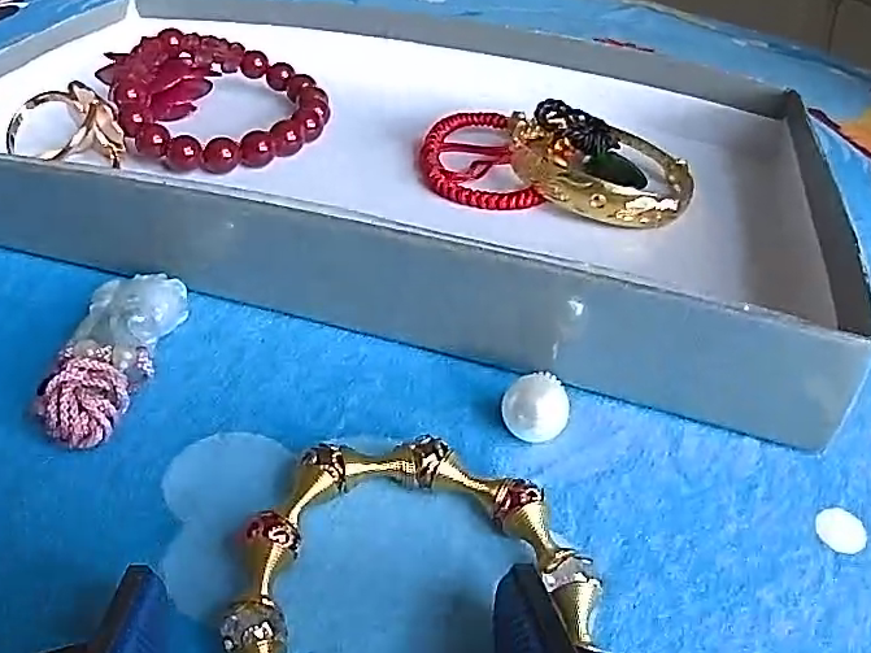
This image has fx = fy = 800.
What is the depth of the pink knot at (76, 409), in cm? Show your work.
Actual size ≈ 2.0 cm
Edges: (57, 441), (106, 360)
Apparent size = √((106 − 57)² + (441 − 360)²) = 95 px
Distance = focal length × actual size / apparent size = 800 × 2.0 / 95 = 16.8 cm
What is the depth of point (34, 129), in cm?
28.0
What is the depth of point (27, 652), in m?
0.123
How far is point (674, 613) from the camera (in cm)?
12.9
